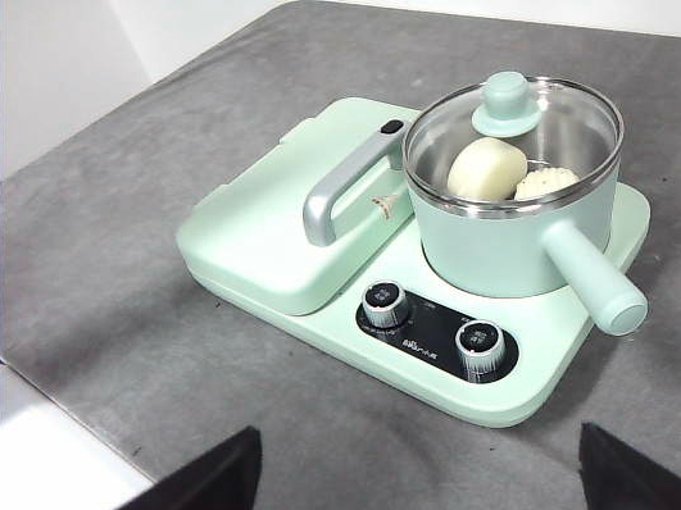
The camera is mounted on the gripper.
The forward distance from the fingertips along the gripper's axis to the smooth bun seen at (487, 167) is 34.0 centimetres.
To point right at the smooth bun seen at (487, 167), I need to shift 5.2 centimetres to the right and 1.2 centimetres up.
